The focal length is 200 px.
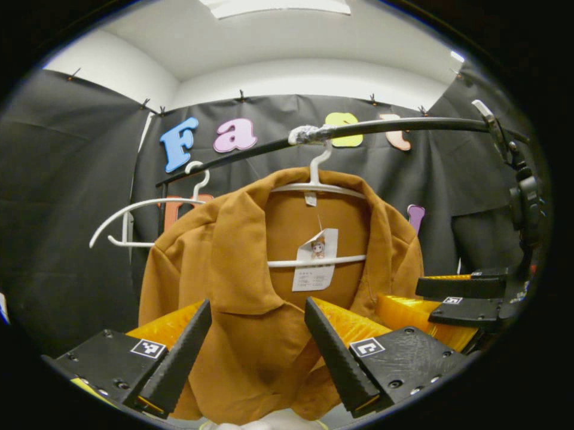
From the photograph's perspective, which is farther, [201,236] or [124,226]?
[124,226]

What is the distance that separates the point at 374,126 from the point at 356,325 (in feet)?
0.689

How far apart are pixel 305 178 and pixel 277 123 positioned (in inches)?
29.61

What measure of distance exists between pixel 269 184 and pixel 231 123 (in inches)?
32.44

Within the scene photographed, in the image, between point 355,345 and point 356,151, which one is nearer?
point 355,345

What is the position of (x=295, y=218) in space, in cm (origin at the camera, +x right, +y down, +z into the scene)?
(0.9, 0.5, 20.9)

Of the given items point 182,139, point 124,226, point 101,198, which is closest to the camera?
point 124,226

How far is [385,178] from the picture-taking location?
0.737 meters

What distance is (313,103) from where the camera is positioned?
0.829 m

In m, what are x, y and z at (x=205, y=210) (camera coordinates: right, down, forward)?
(-0.080, -0.005, 0.179)

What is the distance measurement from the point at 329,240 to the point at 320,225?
0.023 m

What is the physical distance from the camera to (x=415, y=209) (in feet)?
2.330

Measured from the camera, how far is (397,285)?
0.197m

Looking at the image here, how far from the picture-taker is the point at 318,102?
2.716 ft

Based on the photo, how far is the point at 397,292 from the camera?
19.3 centimetres

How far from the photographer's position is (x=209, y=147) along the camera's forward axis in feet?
2.612

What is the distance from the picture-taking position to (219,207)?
0.178 m

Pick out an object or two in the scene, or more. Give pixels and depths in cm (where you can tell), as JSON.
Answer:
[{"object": "black rail", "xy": [386, 127], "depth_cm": 17.1}, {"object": "brown jacket", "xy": [260, 334], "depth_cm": 16.3}, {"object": "white hanger", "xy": [317, 188]}, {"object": "paper tag", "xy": [316, 260], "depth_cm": 20.8}]
